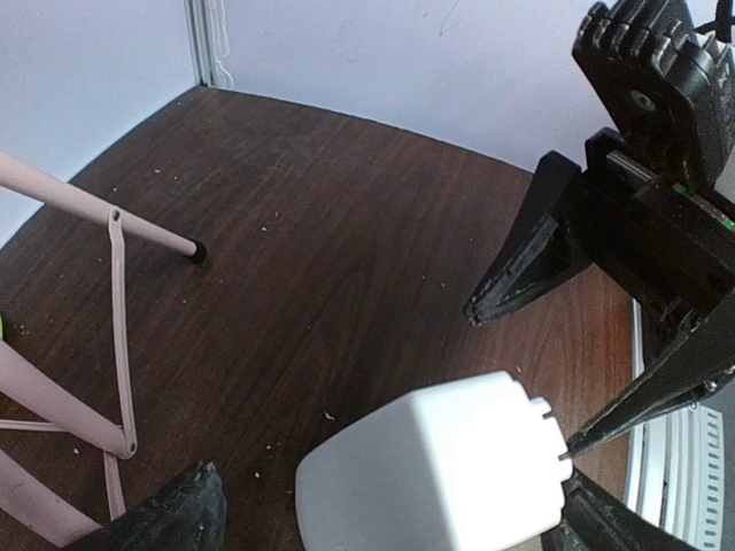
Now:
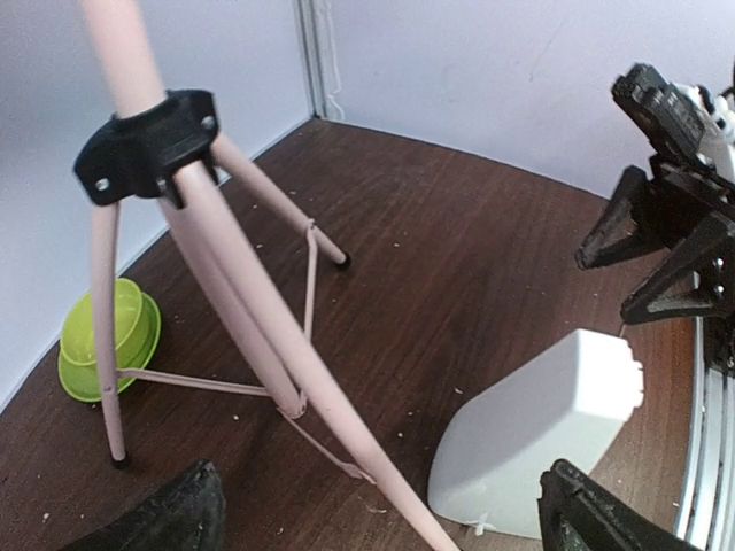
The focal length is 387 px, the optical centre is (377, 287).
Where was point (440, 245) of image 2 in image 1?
[316, 227]
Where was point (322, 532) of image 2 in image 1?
out of view
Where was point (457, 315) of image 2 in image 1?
[331, 316]
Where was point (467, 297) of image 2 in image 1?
[346, 293]
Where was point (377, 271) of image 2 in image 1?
[237, 262]
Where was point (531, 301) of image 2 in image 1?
[427, 295]
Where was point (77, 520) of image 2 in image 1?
out of view
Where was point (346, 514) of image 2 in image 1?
out of view
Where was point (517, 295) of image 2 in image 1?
[409, 288]
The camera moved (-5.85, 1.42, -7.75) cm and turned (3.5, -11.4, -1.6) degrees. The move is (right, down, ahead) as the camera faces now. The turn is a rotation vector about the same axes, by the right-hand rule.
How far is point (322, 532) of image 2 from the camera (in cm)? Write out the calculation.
In image 1: out of view, so can't triangulate
Depth ≈ 26.4 cm
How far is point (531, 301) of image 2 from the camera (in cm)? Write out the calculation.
In image 1: (427, 295)
Lens distortion: too large to triangulate
Depth ≈ 39.9 cm
